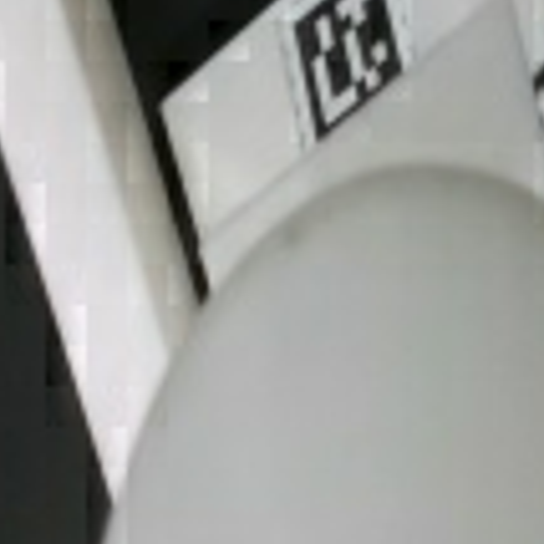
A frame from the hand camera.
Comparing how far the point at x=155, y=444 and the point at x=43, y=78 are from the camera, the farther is the point at x=43, y=78.
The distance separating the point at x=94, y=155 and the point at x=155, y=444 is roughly 10.9 centimeters.
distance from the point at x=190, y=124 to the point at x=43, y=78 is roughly 3.5 centimeters
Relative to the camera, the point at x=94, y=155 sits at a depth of 17.1 centimeters.
